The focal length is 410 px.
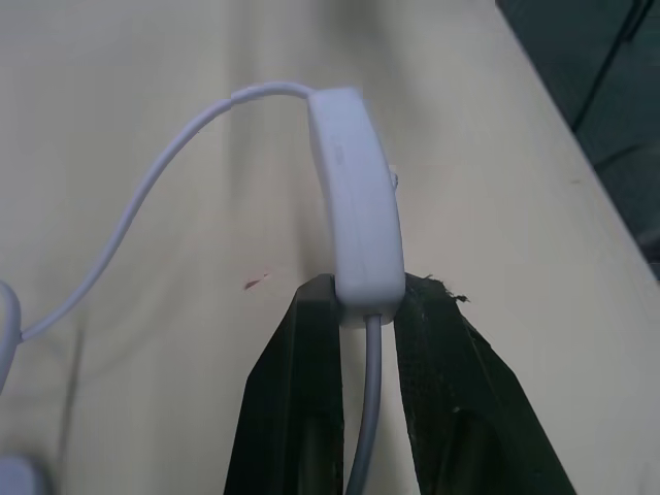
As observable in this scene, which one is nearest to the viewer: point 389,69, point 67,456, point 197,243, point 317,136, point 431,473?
point 431,473

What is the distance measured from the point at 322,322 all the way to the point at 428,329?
0.063 ft

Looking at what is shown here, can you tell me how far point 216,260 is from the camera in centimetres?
18.5

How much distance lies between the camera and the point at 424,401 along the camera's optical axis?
70 mm

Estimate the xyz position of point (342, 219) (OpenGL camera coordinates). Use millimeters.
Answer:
(3, 6, -82)

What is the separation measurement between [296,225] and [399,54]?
0.138 meters

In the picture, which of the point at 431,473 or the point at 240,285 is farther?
the point at 240,285

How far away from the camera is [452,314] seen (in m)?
0.074

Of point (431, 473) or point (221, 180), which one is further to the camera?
point (221, 180)

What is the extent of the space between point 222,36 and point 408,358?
27.6 cm

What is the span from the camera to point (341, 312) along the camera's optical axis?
84mm

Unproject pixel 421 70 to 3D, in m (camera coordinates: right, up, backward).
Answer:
(0.054, 0.106, -0.240)

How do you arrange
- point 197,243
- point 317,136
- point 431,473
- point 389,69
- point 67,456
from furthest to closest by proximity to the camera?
1. point 389,69
2. point 197,243
3. point 67,456
4. point 317,136
5. point 431,473

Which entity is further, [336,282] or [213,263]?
[213,263]

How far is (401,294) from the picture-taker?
78 millimetres

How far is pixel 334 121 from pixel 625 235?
0.494ft

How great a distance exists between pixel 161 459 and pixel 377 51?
0.805ft

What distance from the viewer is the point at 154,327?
171mm

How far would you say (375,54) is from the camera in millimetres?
252

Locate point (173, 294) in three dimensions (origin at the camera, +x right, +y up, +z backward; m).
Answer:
(-0.068, -0.020, -0.178)

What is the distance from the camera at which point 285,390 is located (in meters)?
0.065

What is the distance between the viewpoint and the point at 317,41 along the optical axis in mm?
264

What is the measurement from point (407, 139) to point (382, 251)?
149mm
